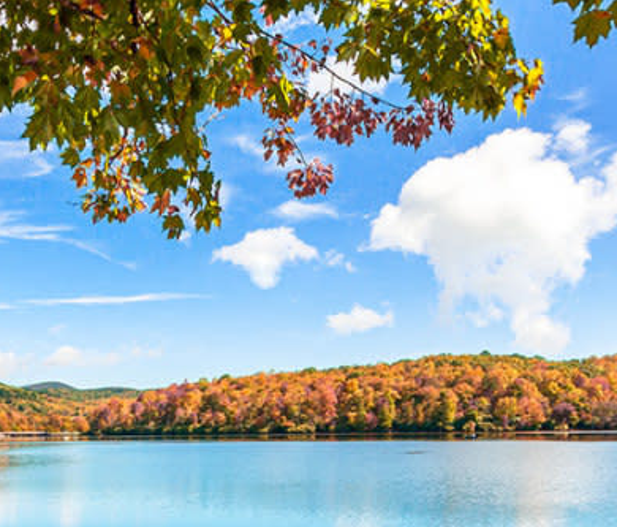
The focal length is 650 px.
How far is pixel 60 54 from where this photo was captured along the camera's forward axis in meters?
3.82

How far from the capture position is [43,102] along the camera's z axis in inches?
150

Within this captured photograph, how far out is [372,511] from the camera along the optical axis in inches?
972

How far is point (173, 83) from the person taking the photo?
13.3 feet

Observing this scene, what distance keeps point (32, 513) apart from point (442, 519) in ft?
51.6

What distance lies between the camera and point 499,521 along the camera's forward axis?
22.8 metres

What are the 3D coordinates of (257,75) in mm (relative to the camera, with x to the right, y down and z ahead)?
(-355, -1039, 4097)

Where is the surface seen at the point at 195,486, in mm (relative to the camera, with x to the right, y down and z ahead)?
(-6416, 12465, 34191)

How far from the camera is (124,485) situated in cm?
3521

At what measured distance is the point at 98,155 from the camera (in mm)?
5333

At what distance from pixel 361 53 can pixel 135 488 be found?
109 feet

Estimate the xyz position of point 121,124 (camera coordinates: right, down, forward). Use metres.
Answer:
(-1.11, -0.77, 3.85)

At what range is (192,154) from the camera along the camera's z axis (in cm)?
395

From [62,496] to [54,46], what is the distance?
30.3 metres

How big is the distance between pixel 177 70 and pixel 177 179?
23.8 inches

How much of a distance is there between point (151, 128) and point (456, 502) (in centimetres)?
2747

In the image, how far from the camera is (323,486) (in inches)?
1324
